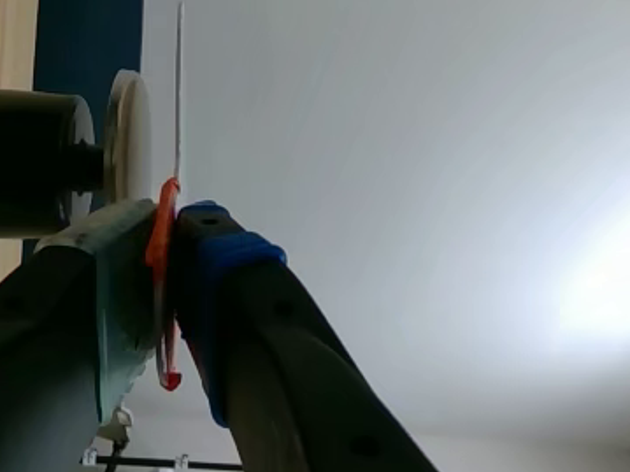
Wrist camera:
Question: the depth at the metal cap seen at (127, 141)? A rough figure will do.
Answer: 14 cm

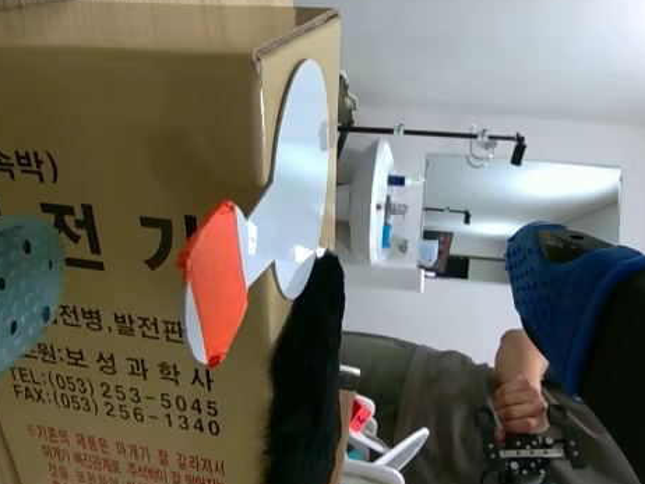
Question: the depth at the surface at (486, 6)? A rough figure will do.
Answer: 168 cm

